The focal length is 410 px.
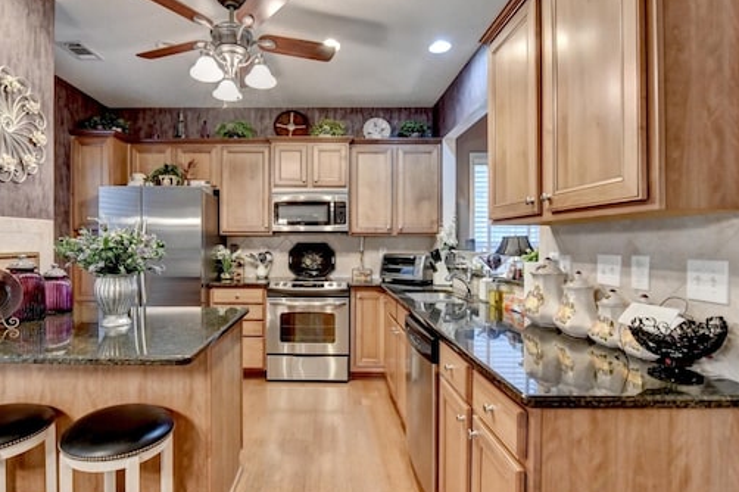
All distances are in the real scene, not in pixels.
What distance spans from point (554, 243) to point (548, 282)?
345 mm

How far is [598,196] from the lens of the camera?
1287 millimetres

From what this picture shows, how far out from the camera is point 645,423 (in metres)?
1.13

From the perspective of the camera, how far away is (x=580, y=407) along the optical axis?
1.10 metres

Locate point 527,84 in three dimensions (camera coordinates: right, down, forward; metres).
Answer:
(0.63, -0.65, 1.69)

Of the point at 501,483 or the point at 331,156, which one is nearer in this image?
the point at 501,483

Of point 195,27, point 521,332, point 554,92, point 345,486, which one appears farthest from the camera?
point 195,27

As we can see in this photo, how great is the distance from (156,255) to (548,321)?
183 cm

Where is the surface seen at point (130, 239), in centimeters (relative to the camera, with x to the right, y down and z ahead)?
(-111, -3, 182)

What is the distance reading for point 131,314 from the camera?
2036 mm

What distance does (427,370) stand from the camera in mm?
2030

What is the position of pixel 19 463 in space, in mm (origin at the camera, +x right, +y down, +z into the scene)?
(-1446, 896, 1613)

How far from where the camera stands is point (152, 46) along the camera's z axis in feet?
9.69

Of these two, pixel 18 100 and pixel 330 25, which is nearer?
pixel 18 100

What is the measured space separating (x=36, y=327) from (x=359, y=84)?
3098 millimetres

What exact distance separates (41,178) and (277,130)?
2361 millimetres

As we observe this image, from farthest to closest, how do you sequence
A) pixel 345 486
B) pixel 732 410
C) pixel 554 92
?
pixel 345 486
pixel 554 92
pixel 732 410

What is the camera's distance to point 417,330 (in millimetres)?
2185

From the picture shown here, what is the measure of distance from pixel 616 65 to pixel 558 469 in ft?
3.65

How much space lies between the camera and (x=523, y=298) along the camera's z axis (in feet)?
7.34

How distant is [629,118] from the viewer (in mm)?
1158

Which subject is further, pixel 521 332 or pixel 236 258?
pixel 236 258

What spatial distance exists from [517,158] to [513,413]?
1078 mm
